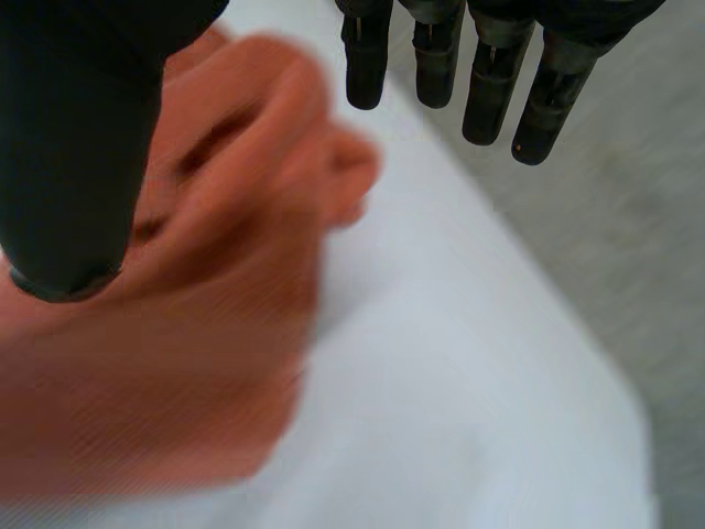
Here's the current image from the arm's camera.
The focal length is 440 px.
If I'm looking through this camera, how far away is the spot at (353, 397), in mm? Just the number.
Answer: 286
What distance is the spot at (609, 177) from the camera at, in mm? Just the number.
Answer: 558
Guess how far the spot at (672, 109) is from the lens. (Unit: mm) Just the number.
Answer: 503
